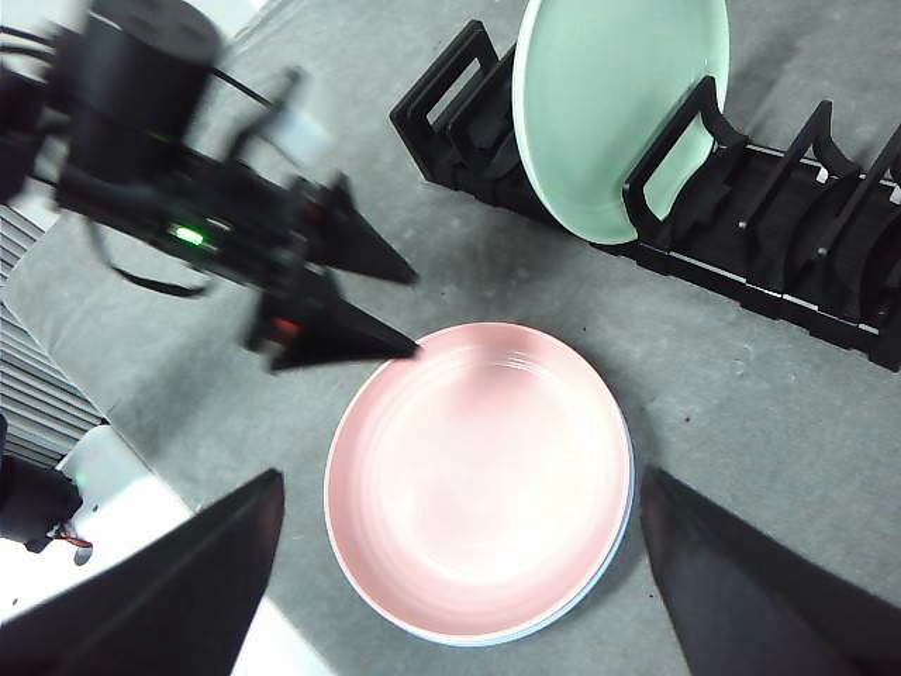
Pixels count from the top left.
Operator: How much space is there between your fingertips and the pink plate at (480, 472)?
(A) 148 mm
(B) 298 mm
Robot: (B) 298 mm
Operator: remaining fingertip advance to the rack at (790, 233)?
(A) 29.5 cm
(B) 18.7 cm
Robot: (A) 29.5 cm
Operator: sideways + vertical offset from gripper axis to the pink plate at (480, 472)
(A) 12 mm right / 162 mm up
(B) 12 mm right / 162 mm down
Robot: (B) 12 mm right / 162 mm down
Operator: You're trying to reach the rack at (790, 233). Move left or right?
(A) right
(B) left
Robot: (A) right
